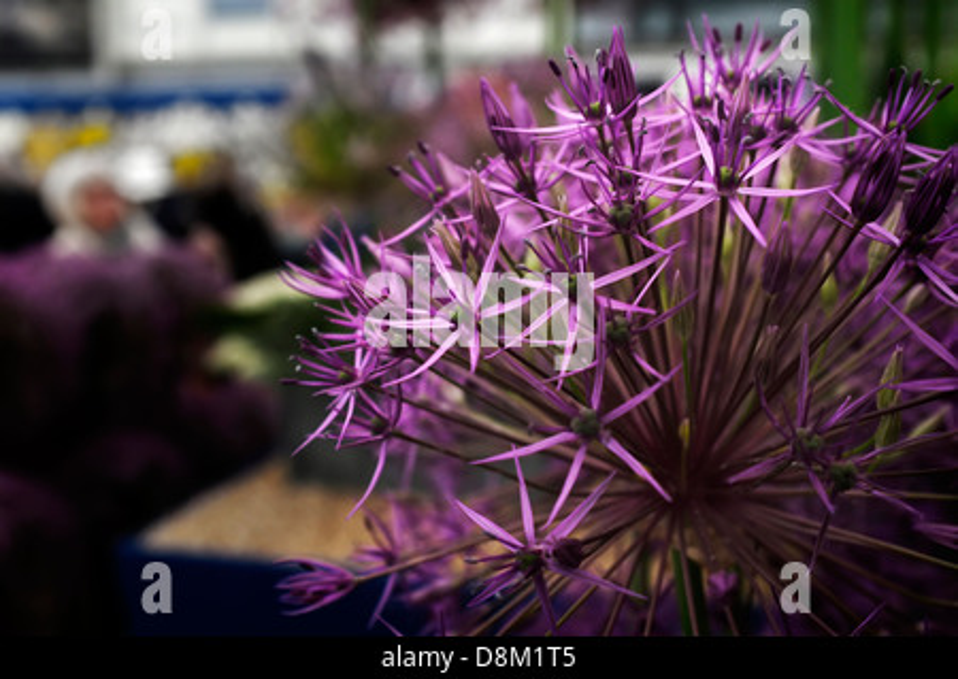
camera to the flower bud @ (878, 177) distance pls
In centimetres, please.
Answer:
28.0 centimetres
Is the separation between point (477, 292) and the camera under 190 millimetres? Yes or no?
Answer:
No
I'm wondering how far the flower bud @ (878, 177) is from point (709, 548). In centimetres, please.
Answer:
7.4 centimetres
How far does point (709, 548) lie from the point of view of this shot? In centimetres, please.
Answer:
29.2 centimetres
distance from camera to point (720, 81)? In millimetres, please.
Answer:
303 millimetres
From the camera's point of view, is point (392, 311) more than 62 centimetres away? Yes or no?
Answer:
No
